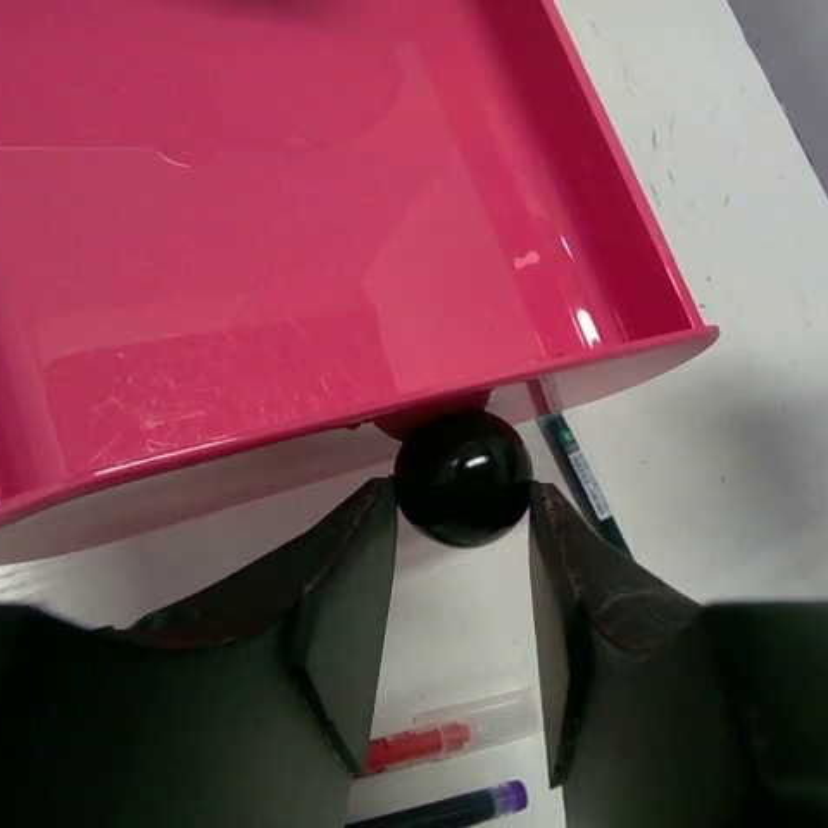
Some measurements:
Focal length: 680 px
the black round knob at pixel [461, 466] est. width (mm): 29
